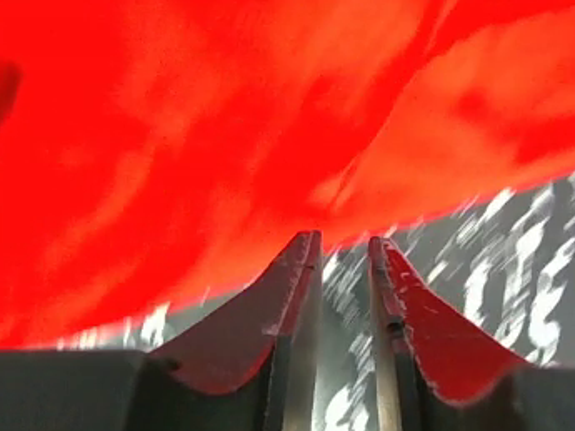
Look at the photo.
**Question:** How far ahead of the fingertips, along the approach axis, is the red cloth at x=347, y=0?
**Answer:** 0.144 m

